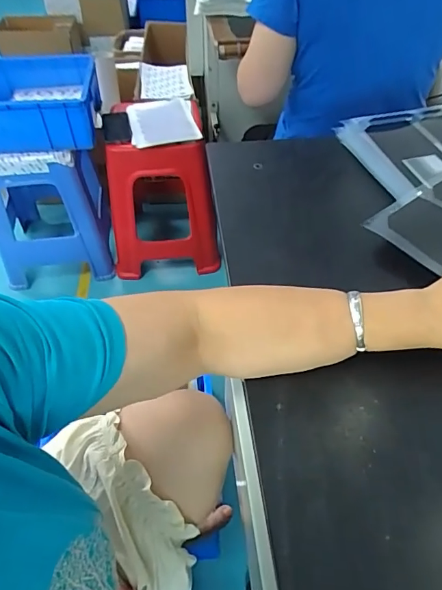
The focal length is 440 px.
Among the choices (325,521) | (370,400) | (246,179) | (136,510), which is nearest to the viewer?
(325,521)

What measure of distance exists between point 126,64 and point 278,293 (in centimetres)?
165.4

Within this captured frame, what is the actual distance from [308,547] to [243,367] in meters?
0.146

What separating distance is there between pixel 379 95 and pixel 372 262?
0.511m

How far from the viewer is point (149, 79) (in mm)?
1513

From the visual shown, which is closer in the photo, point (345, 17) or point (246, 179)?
point (246, 179)

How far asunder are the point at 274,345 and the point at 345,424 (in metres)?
0.093

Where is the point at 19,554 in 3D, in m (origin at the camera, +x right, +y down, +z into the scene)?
(-0.124, 0.159, 0.272)

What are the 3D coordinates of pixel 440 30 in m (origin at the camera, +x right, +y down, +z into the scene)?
(0.388, -0.466, 0.783)

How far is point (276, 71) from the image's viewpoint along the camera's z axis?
888 millimetres

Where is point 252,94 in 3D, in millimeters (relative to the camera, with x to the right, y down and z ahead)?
(73, -459, 1018)

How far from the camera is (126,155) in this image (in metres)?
1.203

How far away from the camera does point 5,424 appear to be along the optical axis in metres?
0.284

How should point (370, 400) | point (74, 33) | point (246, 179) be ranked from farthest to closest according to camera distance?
point (74, 33) > point (246, 179) > point (370, 400)

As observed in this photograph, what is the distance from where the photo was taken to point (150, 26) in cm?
176.3

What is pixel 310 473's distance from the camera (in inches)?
14.16

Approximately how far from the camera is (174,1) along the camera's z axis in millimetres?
2167

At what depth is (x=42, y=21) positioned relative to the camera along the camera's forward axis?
2097 millimetres

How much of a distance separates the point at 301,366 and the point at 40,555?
0.247 metres

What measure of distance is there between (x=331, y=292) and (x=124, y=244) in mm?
1086

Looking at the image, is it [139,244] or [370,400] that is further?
[139,244]

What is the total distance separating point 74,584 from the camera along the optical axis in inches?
12.04
